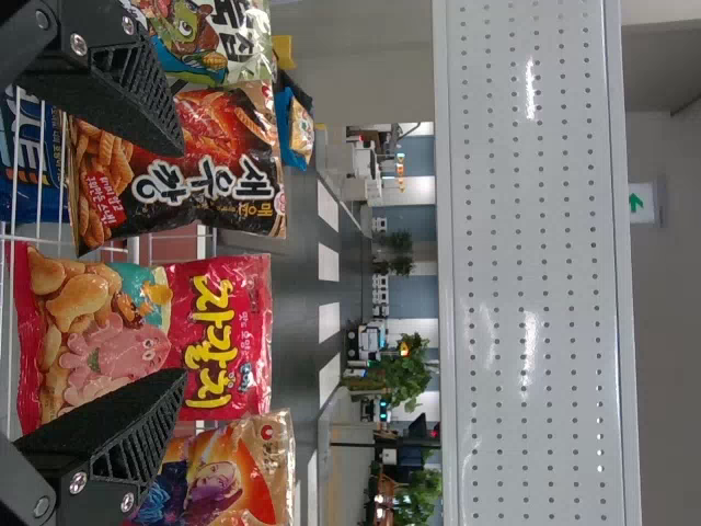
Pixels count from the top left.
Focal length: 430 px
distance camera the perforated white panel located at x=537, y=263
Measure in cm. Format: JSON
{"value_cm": 44.3}
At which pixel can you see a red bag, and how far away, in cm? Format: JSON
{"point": [142, 341], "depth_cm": 36.8}
